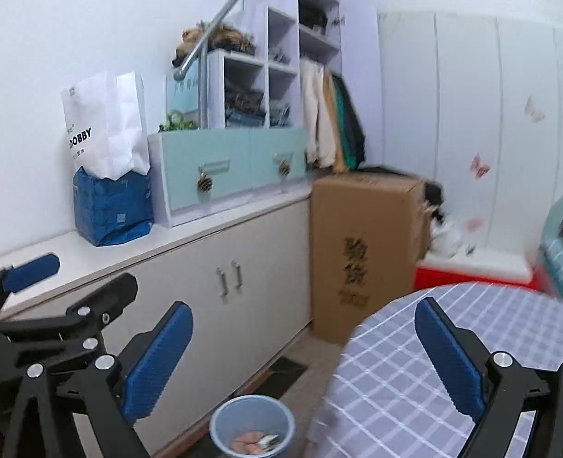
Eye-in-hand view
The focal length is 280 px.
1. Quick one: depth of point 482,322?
Roughly 41.0 centimetres from the viewpoint.
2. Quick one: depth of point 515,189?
Roughly 121.5 centimetres from the viewpoint.
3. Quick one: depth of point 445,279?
Roughly 130.4 centimetres from the viewpoint.
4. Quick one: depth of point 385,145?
Roughly 163.2 centimetres from the viewpoint.
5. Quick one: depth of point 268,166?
Roughly 114.6 centimetres from the viewpoint.
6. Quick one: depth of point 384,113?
Roughly 157.3 centimetres from the viewpoint.
